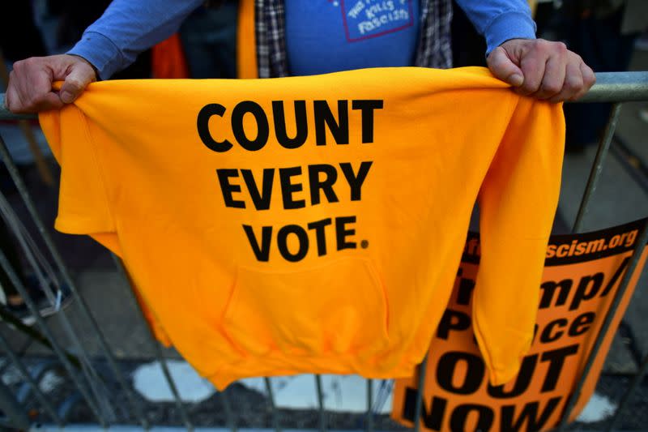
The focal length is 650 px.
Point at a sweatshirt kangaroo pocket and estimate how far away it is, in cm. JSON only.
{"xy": [309, 310], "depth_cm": 101.4}
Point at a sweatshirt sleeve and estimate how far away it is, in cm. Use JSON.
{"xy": [516, 233], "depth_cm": 88.3}
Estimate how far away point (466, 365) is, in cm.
111.1
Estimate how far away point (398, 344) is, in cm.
103.6
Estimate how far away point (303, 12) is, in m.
1.033
